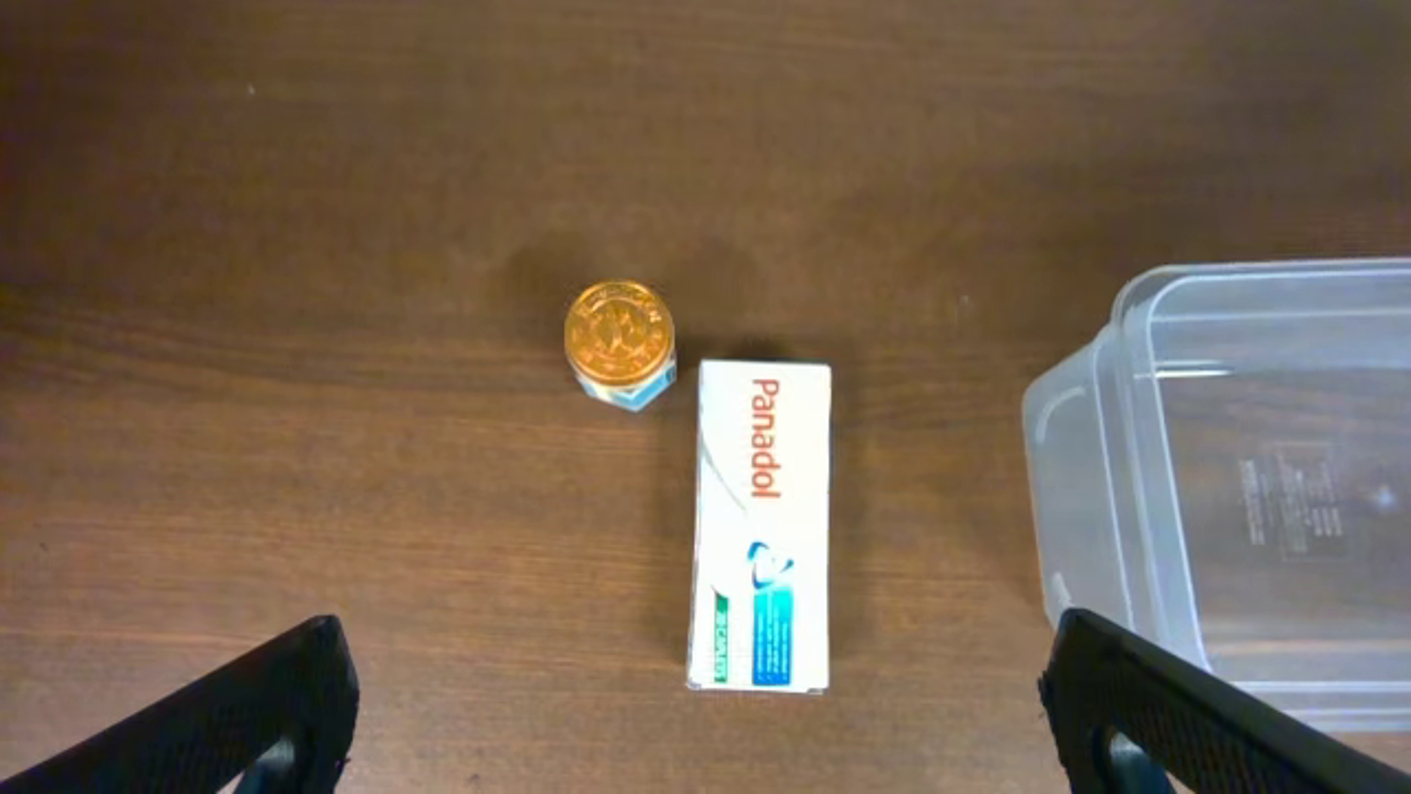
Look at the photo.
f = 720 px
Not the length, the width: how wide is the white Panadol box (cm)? 5 centimetres
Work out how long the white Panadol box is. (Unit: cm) 12 centimetres
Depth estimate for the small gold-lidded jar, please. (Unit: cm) 26 centimetres
